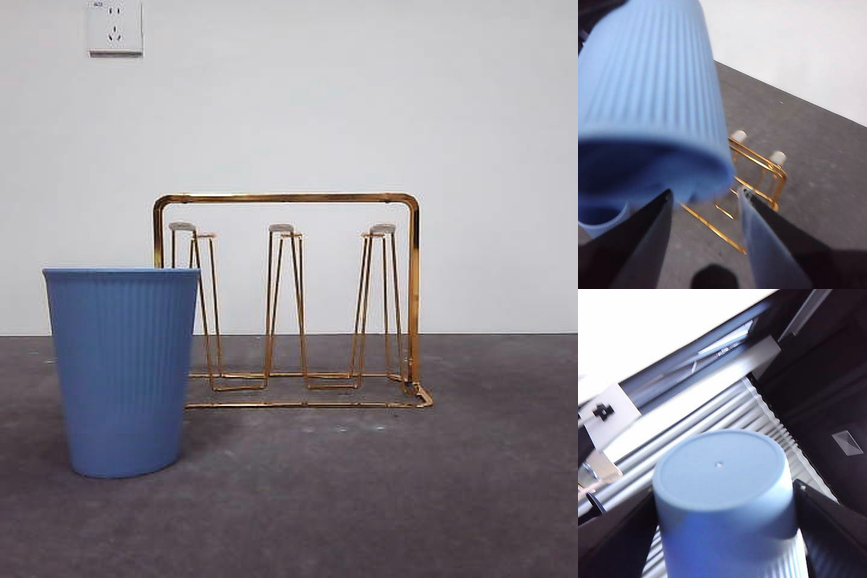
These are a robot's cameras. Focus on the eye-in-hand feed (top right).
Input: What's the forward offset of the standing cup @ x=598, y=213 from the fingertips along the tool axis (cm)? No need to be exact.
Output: 28
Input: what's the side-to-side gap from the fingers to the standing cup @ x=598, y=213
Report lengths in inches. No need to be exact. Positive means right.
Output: -8
